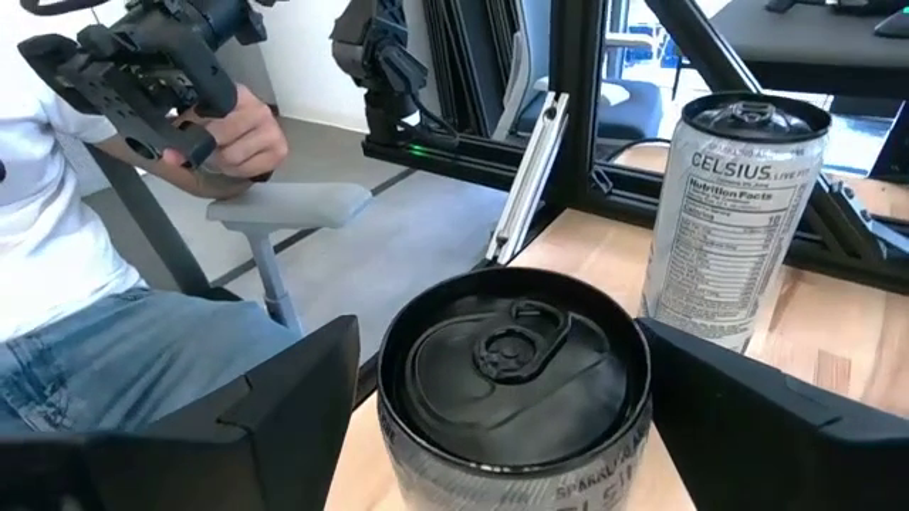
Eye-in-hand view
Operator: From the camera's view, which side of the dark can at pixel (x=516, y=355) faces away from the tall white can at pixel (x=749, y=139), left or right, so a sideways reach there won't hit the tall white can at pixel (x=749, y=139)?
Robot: left
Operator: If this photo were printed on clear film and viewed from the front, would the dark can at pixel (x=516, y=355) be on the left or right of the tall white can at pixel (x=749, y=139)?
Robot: left
